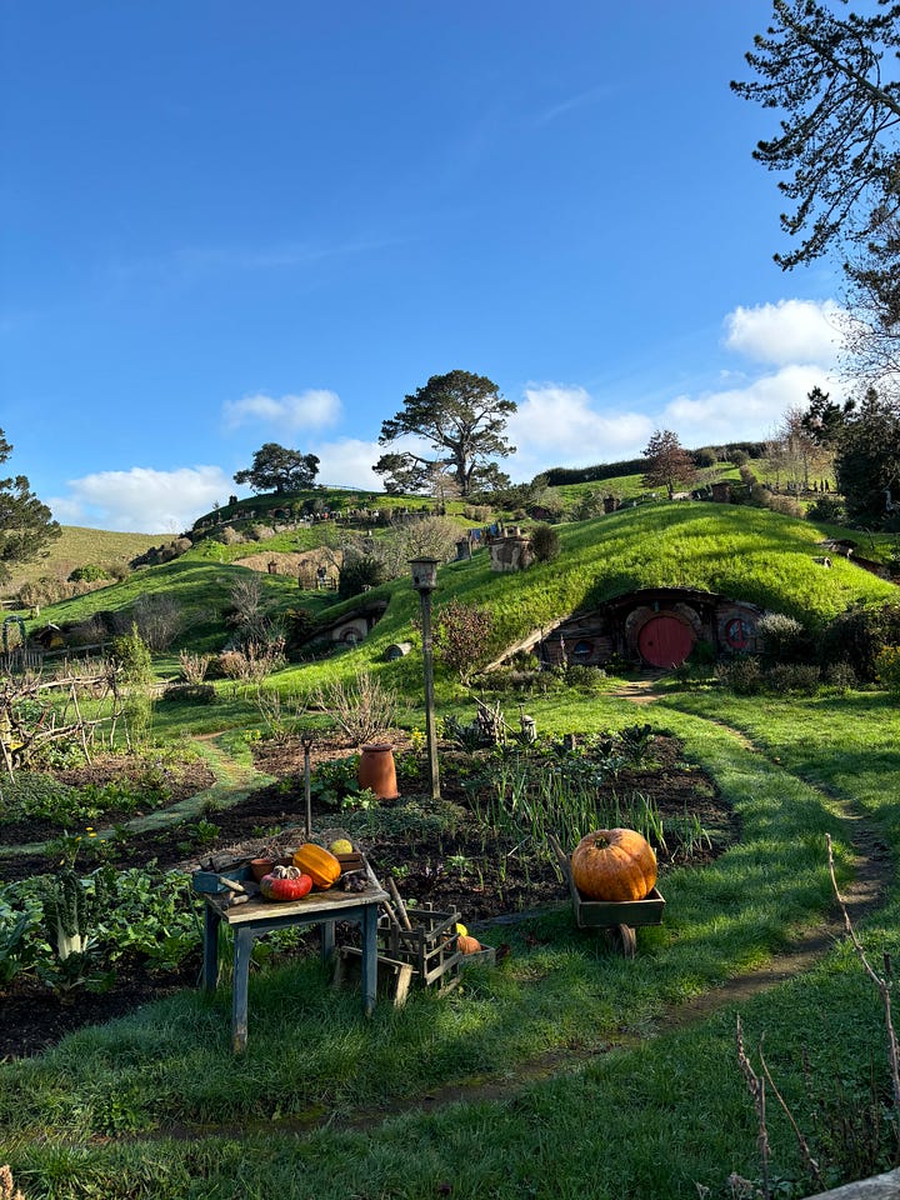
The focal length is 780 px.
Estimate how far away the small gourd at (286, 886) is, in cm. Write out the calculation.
Endpoints: (259, 883), (313, 883)
Actual span ≈ 35.7 cm
Apparent span = 313 - 259 = 54 px
Distance = focal length × actual span / apparent span = 780 × 35.7 / 54 = 515.7 cm
